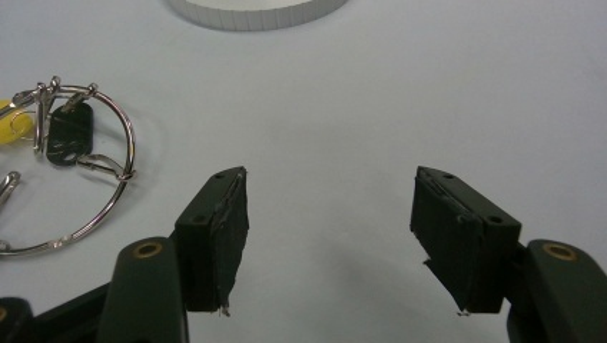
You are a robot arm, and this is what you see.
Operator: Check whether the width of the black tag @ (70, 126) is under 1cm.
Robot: no
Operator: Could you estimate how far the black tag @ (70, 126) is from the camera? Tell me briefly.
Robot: About 17.4cm from the camera.
